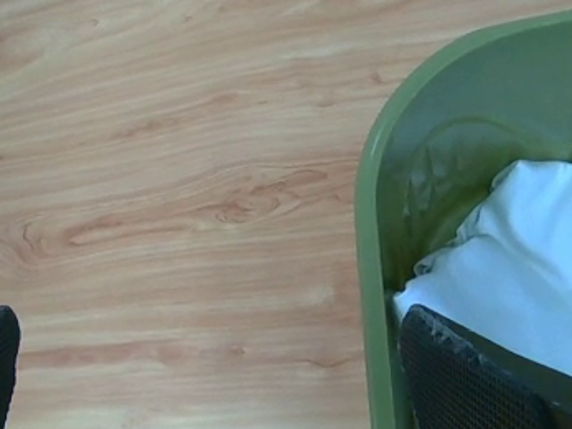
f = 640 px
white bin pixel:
can't see any white bin
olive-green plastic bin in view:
true
